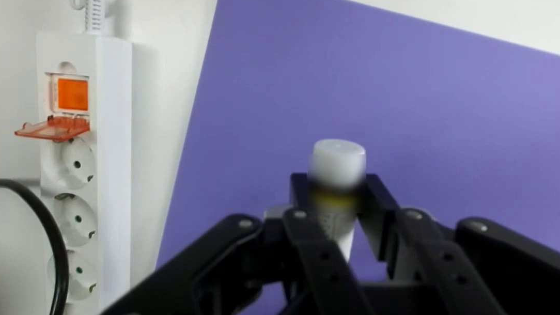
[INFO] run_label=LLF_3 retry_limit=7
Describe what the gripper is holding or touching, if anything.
The gripper is holding a small white-capped object that looks like a bottle.
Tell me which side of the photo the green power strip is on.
The power strip is on the left side, but it is white, not green.
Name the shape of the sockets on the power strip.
Round
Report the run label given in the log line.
The run label is LLF_3.
what depth is the spot at pixel x=343, y=109 at
Roughly is fine.
26 centimeters
